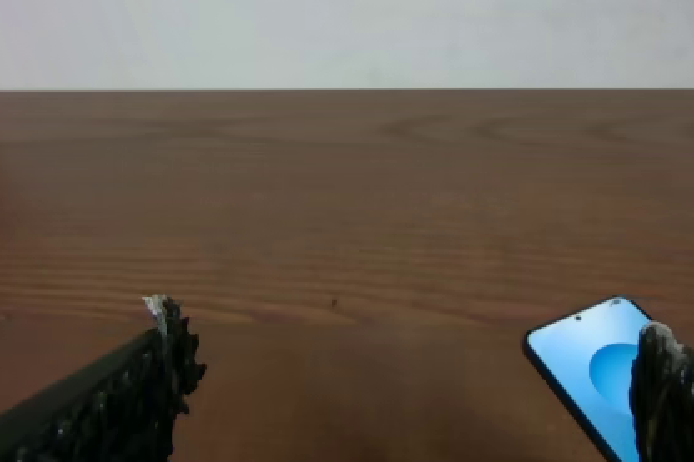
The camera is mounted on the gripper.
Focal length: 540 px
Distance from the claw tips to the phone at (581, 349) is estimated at 226 millimeters.
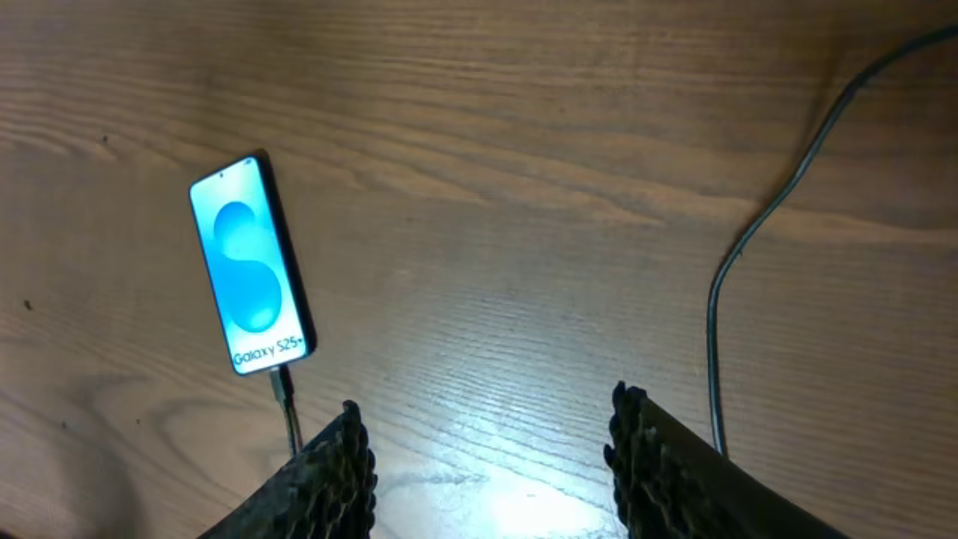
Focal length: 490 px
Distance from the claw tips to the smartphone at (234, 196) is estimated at 341 millimeters.
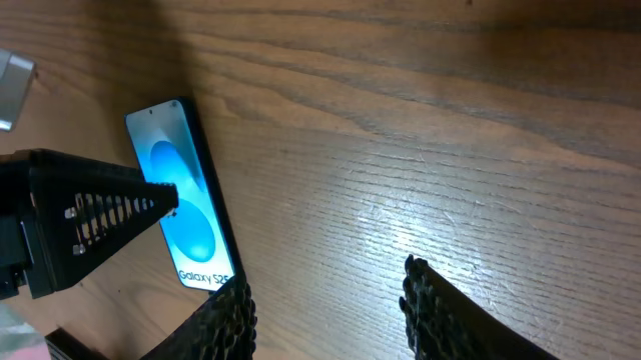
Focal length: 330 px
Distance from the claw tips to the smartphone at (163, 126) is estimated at 199 millimeters.
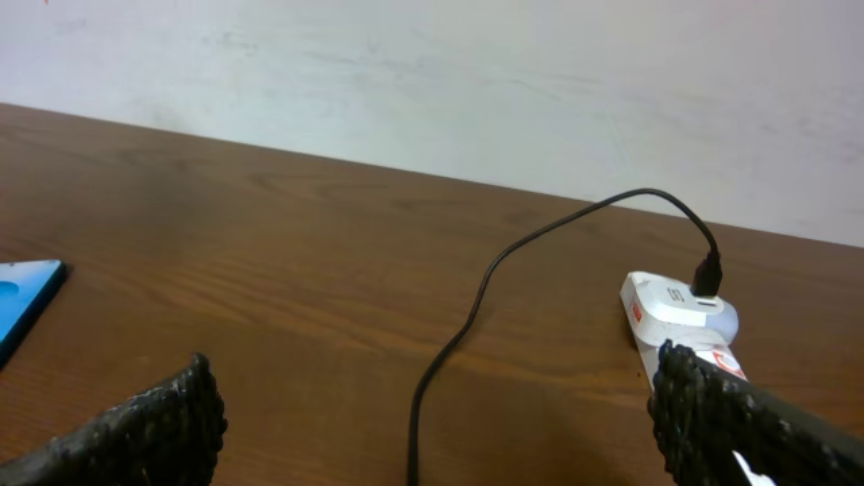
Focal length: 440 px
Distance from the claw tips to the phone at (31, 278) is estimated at 406 millimeters.
